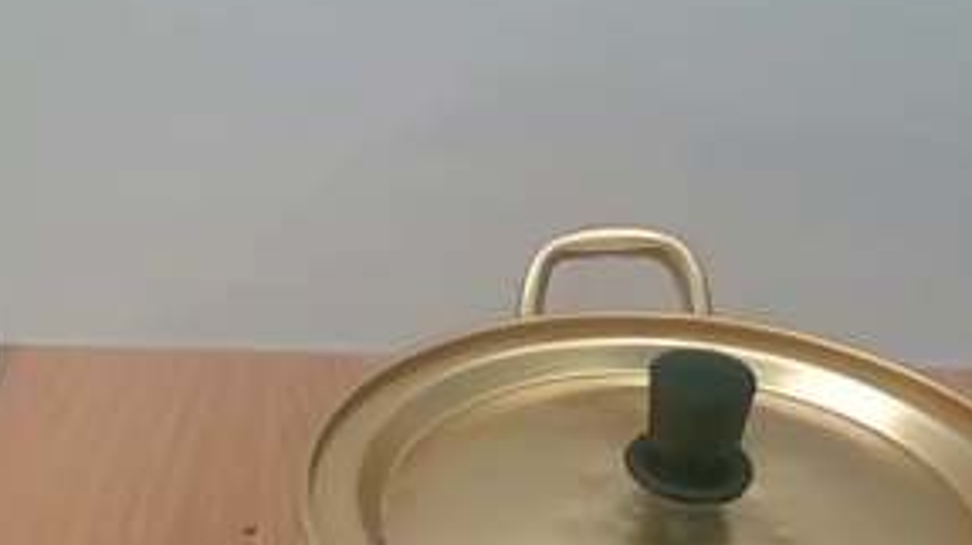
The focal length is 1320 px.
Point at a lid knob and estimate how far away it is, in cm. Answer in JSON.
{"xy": [685, 458], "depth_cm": 27.8}
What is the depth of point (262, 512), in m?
0.403
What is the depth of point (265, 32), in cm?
43.7
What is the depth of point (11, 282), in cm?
48.1
